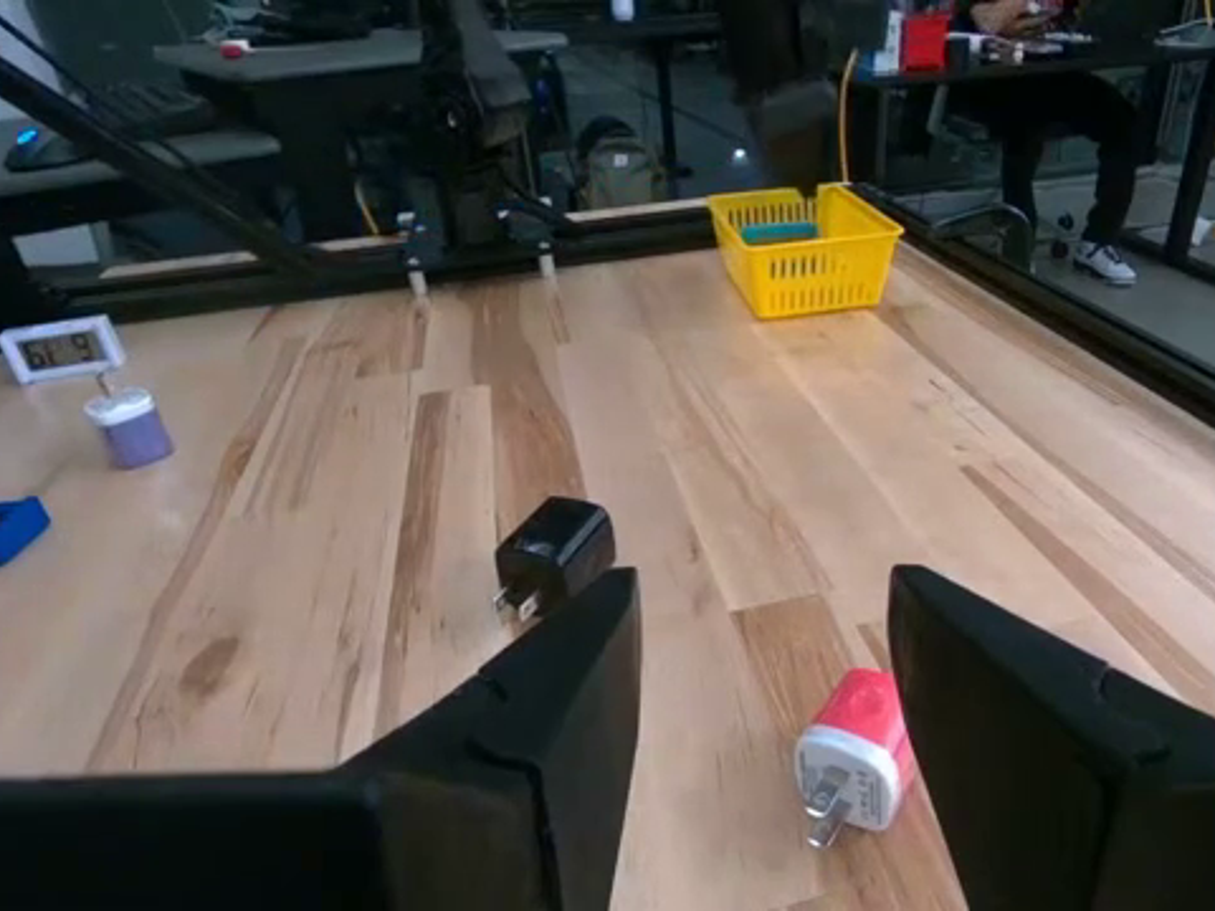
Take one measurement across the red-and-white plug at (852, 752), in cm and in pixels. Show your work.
True size ≈ 4.0 cm
Edges: (839, 685), (867, 829)
Size in the image = √((867 - 839)² + (829 - 685)²) = 147 px
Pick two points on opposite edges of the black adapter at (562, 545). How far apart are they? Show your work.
True size ≈ 5.6 cm
Edges: (495, 602), (604, 511)
Size in the image = √((604 - 495)² + (602 - 511)²) = 142 px
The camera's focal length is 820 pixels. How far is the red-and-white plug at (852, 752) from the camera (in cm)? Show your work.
Depth = focal length · true size / size in the image = 820 · 4.0 / 147 = 22.3 cm
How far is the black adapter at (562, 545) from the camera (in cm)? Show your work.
Depth = focal length · true size / size in the image = 820 · 5.6 / 142 = 32.3 cm
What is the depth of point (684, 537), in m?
0.37
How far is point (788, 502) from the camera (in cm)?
38.9
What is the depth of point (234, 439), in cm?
48.9
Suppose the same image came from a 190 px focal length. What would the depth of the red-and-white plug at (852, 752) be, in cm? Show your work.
Depth = focal length · true size / size in the image = 190 · 4.0 / 147 = 5.2 cm
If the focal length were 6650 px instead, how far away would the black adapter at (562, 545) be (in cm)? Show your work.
Depth = focal length · true size / size in the image = 6650 · 5.6 / 142 = 262.3 cm
